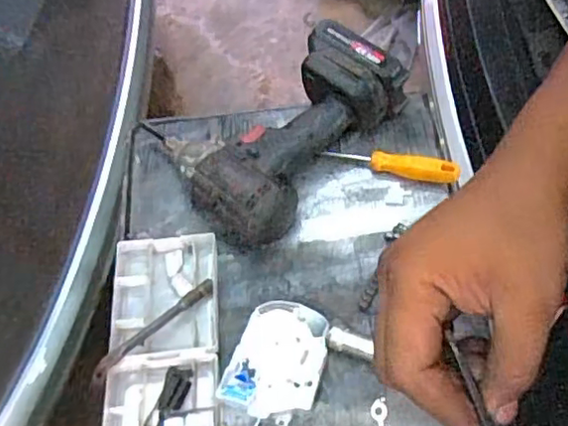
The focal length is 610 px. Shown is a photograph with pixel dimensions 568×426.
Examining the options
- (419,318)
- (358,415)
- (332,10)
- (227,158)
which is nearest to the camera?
(419,318)

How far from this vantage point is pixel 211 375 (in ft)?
1.760

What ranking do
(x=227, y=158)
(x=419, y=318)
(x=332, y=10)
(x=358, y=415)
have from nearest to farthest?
(x=419, y=318), (x=358, y=415), (x=227, y=158), (x=332, y=10)

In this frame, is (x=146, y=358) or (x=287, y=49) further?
(x=287, y=49)

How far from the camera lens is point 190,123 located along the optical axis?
656 mm

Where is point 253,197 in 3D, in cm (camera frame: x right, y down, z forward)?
(-2.4, -1.5, 54.8)

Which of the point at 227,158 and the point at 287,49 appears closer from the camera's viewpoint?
the point at 227,158

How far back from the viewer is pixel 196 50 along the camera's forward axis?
1795mm

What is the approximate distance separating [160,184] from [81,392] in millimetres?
734

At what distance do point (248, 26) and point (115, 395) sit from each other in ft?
4.914

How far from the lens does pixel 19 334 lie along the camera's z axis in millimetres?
1188

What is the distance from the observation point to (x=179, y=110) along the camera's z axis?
66.96 inches

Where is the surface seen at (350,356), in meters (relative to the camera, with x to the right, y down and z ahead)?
(0.059, 0.122, 0.527)

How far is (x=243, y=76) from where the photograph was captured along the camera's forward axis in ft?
5.756

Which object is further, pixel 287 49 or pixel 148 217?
pixel 287 49

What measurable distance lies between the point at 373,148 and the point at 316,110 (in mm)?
82

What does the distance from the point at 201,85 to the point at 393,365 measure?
1.537 metres

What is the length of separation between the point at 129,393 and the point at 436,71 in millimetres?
1340

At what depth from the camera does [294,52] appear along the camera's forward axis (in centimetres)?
178.5

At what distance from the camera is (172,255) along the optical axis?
58.6cm

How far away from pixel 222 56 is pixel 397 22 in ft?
1.712

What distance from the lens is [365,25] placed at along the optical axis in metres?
1.758

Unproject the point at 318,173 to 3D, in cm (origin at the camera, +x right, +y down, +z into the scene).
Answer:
(3.7, -4.1, 61.6)
